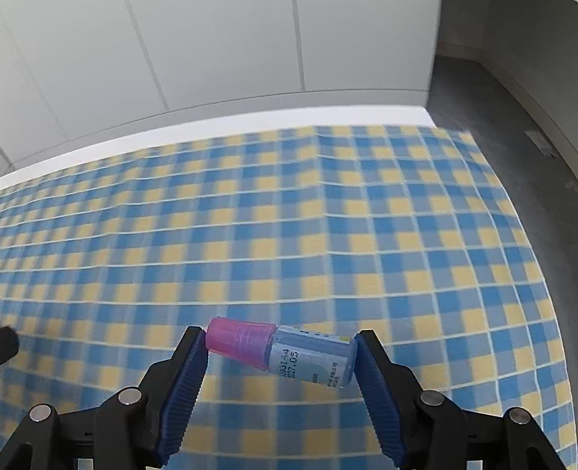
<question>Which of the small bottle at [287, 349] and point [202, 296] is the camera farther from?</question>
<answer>Point [202, 296] is further.</answer>
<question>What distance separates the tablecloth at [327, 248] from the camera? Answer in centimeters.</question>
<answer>It's roughly 18.3 cm from the lens.</answer>
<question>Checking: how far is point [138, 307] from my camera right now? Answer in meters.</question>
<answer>Its depth is about 0.171 m.</answer>
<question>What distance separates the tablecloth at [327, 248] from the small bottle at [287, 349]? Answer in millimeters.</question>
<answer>I get 82 mm.</answer>
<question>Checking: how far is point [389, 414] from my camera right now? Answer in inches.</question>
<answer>It's about 2.8 in away.</answer>
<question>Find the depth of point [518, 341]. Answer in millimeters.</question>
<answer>About 137 mm.</answer>
